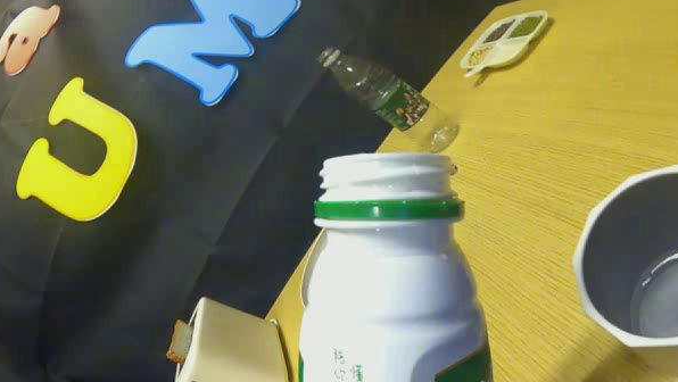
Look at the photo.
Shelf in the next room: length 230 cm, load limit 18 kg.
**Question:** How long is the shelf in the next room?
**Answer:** The shelf is 230 cm long.

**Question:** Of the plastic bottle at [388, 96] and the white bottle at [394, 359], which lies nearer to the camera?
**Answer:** The white bottle is closer.

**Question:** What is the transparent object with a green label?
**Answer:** It is a clear plastic bottle.

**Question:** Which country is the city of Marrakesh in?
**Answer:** Morocco

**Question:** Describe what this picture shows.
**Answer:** A tilted view of a wooden table with a white bottle up close, a clear bottle, a divided dish, a cup and a beige toaster, next to a black cloth with colourful letters.

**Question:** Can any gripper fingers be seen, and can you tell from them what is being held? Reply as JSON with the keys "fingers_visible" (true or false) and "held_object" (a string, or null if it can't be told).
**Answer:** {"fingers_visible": false, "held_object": null}

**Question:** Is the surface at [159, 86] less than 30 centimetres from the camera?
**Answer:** No

